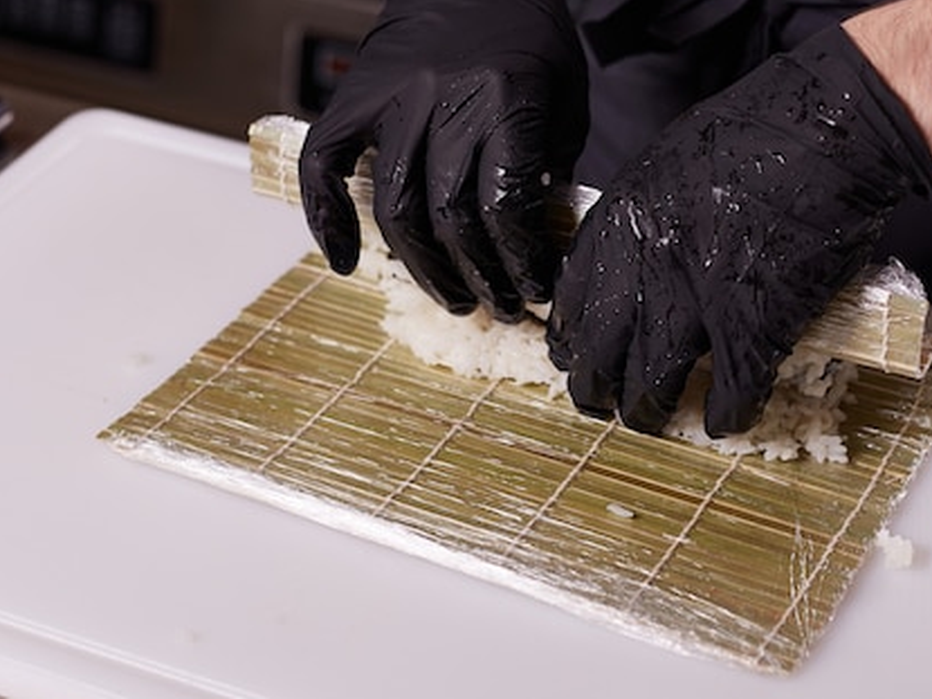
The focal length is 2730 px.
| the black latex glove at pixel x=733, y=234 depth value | 986 mm |
